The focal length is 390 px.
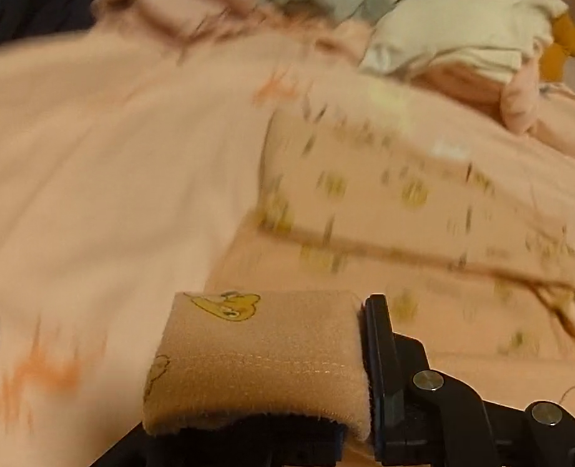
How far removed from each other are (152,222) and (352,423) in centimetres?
23.7

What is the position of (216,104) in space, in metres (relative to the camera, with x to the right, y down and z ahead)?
(-0.076, -0.130, 0.376)

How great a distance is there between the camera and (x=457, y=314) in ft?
0.900

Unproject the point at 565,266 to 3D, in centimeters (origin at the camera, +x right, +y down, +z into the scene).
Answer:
(30.6, 4.3, 34.7)

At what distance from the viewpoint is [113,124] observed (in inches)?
12.54

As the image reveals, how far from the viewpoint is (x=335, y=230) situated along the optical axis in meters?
0.306

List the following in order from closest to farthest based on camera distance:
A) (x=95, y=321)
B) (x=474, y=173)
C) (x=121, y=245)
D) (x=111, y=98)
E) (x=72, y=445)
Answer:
(x=72, y=445), (x=95, y=321), (x=121, y=245), (x=111, y=98), (x=474, y=173)

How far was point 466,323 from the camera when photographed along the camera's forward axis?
0.270m

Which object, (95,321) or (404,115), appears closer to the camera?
(95,321)

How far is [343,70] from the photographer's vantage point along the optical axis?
0.483 meters

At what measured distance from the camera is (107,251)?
9.64 inches

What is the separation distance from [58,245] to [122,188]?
7.0 cm

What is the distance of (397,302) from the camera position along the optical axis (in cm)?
27.2

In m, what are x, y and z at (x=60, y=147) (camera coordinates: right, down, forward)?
(-0.200, -0.068, 0.285)

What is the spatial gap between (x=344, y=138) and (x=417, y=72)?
0.208 metres

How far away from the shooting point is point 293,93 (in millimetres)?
430

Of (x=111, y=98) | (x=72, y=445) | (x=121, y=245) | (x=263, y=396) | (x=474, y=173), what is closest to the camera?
(x=263, y=396)

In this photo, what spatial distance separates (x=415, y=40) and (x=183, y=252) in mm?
442

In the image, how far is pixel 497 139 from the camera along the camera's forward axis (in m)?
0.485

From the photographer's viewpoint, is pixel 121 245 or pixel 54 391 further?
pixel 121 245

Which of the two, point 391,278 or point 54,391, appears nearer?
point 54,391

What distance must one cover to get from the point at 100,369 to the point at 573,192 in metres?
0.629

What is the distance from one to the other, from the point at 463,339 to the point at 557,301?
138mm
